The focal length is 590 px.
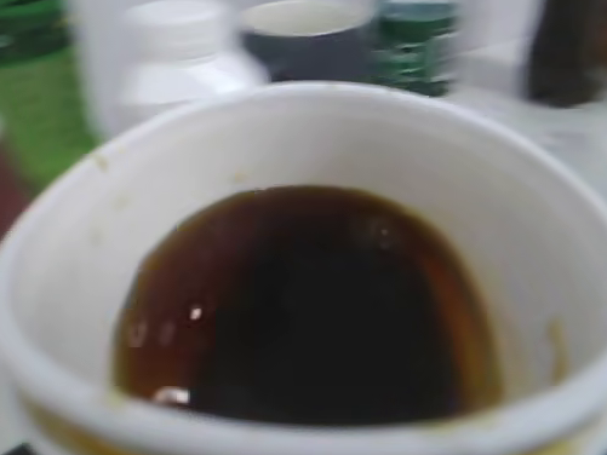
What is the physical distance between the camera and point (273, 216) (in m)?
0.11

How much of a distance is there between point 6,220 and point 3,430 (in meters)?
0.07

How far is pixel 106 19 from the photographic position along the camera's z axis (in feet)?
1.21

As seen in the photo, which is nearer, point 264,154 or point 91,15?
point 264,154

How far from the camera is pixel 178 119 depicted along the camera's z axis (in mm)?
98

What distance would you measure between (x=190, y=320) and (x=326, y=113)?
0.04 m

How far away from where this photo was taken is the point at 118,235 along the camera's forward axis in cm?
9.4

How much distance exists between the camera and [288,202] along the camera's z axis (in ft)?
0.36

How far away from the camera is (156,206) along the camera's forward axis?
10.0cm

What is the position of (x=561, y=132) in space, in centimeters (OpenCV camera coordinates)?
(16.6, -6.2, 38.7)

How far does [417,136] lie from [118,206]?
0.05 m

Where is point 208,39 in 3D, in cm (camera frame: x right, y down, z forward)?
(-3.8, -7.6, 23.6)

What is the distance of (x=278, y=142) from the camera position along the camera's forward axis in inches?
4.18

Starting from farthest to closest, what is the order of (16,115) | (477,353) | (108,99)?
(108,99)
(16,115)
(477,353)

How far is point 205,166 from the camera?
10.3cm

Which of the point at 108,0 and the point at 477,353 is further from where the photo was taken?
the point at 108,0

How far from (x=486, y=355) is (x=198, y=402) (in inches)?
1.74

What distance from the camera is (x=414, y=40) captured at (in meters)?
0.35

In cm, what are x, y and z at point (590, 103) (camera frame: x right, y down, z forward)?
(20.2, -8.8, 42.1)

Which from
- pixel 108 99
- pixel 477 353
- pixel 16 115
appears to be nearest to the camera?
pixel 477 353

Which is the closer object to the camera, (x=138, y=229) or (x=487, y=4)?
(x=138, y=229)

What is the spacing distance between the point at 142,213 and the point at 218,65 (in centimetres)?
15.2
